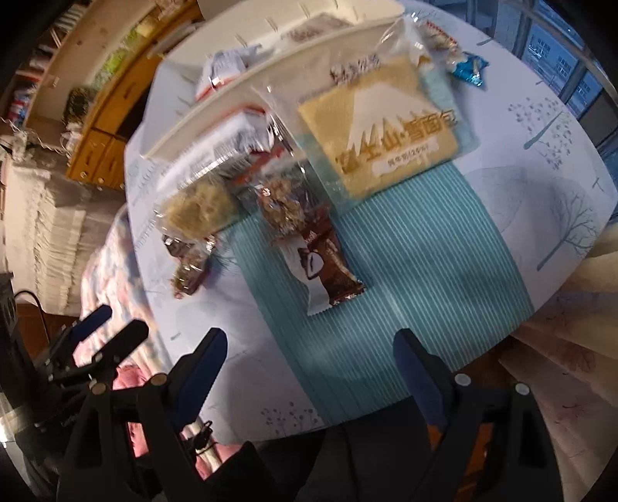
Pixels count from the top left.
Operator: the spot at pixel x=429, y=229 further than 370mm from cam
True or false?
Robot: false
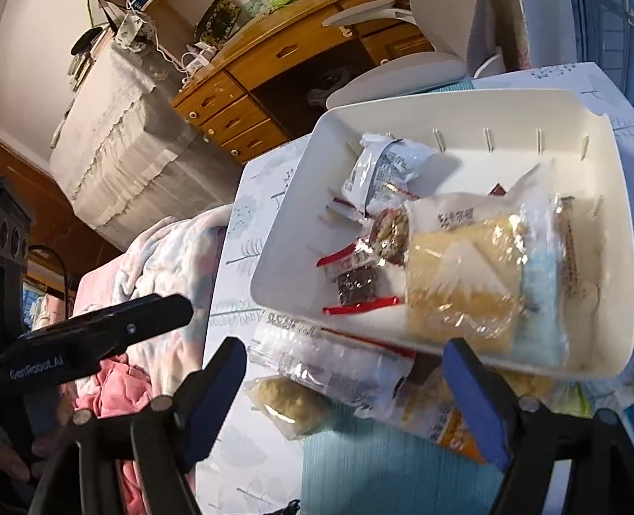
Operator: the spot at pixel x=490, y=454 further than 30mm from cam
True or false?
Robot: true
